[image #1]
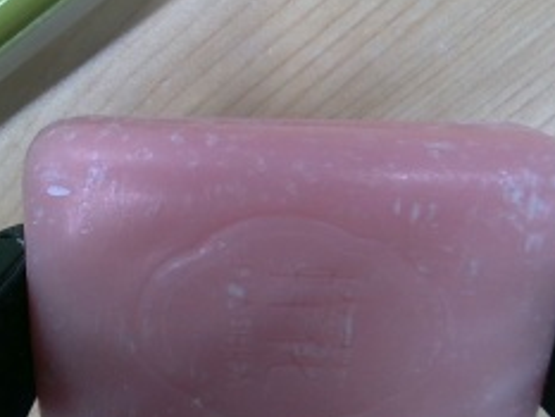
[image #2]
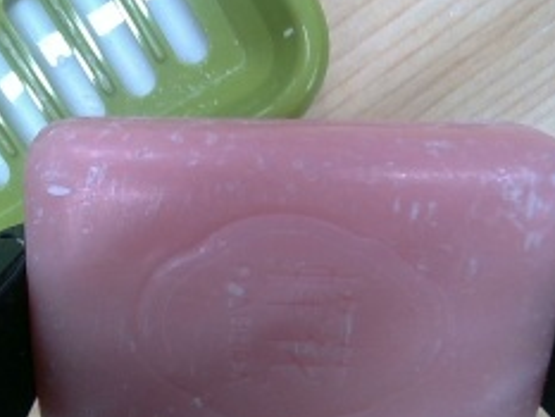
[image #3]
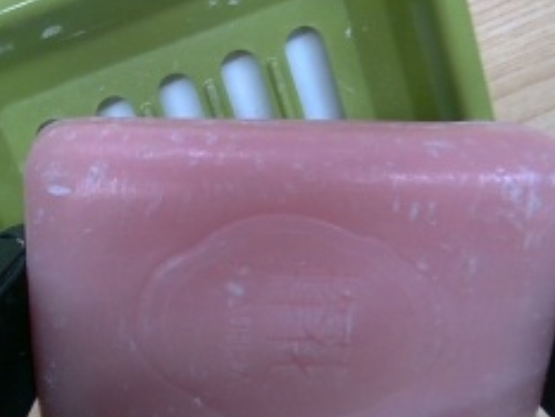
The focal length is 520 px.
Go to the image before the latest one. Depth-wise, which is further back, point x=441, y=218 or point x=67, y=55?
Point x=67, y=55.

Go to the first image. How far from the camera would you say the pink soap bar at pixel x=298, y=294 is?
7.0 centimetres.

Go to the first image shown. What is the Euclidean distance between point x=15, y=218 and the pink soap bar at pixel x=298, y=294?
10.4 centimetres.

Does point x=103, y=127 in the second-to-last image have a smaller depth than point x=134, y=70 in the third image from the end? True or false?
True.

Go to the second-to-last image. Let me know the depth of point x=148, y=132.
6.8 centimetres.

